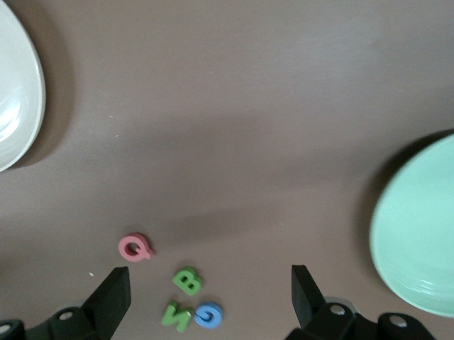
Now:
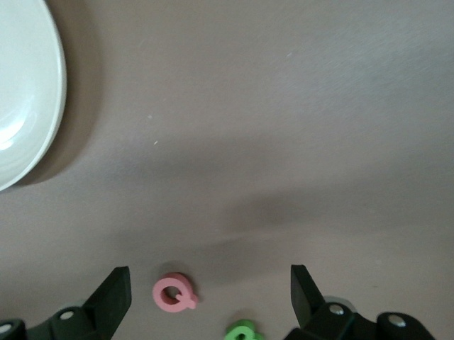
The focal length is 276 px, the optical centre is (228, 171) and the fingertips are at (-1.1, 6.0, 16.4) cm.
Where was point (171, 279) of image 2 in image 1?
[132, 237]
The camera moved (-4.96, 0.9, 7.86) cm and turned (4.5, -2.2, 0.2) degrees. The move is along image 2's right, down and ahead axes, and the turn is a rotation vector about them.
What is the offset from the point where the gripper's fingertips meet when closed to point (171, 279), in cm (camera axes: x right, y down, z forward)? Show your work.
Same point in image 1: (132, 237)
Lens distortion: small
With the camera's turn undone = (132, 237) rotated by (-4.5, 2.2, -0.2) degrees = (142, 260)
Parallax in x = 142 - 171 = -29 px
Pixels from centre = 142 - 228 = -86 px
Depth = (focal length · move right - pixels from centre · move ahead) / parallax = (276 · (-4.96) - (-86) · 7.86) / (-29) = (-1368.96 - (-675.96)) / (-29) = -693 / (-29) = 23.9 cm
Right of the camera ≈ -5.0 cm
Down from the camera ≈ 9.5 cm
From the fingertips = (right, down, depth) - fingertips = (-5.0, 9.5, 23.9) - (-1.1, 6.0, 16.4) = (-3.9, 3.5, 7.5) cm
Would closing now pinch that exact spot? no
